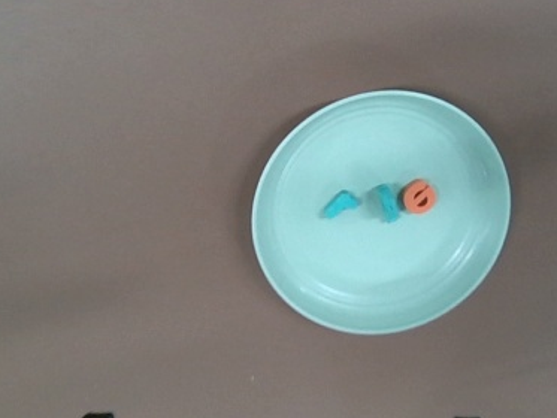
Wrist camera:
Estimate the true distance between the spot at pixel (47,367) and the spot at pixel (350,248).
Approximately 277 millimeters.
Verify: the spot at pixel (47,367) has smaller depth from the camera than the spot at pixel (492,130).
nope
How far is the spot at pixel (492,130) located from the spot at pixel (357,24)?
Around 132 millimeters, point to point.
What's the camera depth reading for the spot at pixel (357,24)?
Depth: 408 millimeters.
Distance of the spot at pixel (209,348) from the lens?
Depth: 501 millimeters.
